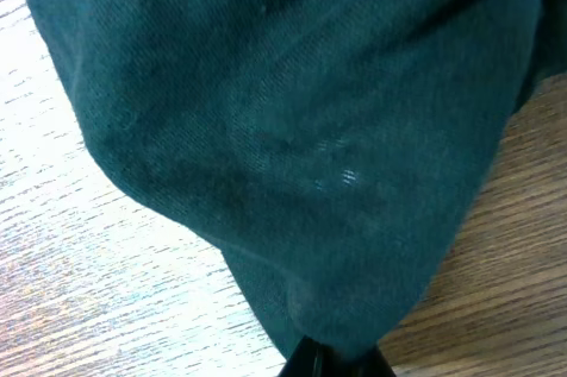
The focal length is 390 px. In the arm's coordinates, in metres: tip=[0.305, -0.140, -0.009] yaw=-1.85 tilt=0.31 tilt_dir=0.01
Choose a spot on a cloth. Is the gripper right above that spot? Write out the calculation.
Cloth: pixel (294, 117)
Going straight down, the gripper lands at: (336, 347)
Offset right in the picture ~ -0.007 m
Offset up in the picture ~ 0.055 m
Picture right, in the arm's axes = (cos(yaw), sin(yaw)) = (cos(-1.85), sin(-1.85)) = (-0.276, -0.961)
Picture up, in the arm's axes = (-sin(yaw), cos(yaw)) = (0.961, -0.276)
Move = offset right * picture right + offset up * picture up = -0.007 * (-0.276, -0.961) + 0.055 * (0.961, -0.276) = (0.055, -0.008) m
Goal = tip + move = (0.305, -0.140) + (0.055, -0.008) = (0.360, -0.148) m
Distance to move = sqrt(0.055**2 + (-0.008)**2) = 0.056 m
Lined up (within 0.02 m)? 0.056 >= 0.02, so no
